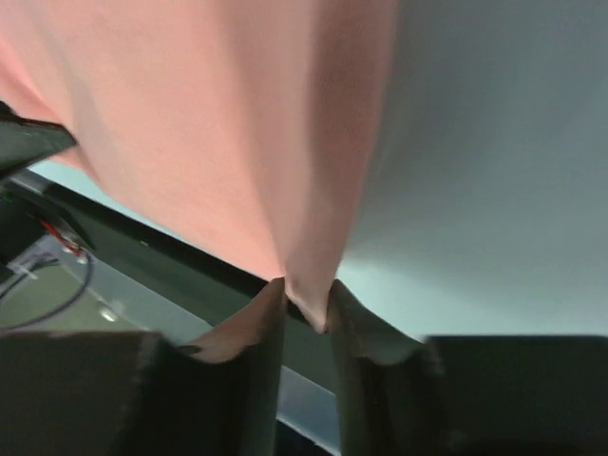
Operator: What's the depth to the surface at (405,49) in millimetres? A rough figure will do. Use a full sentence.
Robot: The surface at (405,49) has a depth from the camera of 91 millimeters.
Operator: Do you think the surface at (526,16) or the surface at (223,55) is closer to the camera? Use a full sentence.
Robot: Of the two, the surface at (526,16) and the surface at (223,55), the one nearest the camera is the surface at (526,16).
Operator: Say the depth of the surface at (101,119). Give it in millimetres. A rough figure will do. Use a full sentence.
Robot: Seen from the camera, the surface at (101,119) lies at a depth of 208 millimeters.
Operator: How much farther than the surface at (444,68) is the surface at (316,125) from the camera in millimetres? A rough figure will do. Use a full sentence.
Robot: The surface at (316,125) is farther from the camera than the surface at (444,68) by 28 millimeters.
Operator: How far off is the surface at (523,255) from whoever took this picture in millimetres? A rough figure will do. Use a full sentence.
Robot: The z-distance from the camera to the surface at (523,255) is 121 millimeters.
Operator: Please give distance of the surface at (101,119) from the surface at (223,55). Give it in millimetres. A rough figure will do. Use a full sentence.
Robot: The 3D distance between the surface at (101,119) and the surface at (223,55) comes to 122 millimeters.
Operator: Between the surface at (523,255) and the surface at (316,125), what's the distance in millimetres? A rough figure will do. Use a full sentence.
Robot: The distance of the surface at (523,255) from the surface at (316,125) is about 79 millimeters.
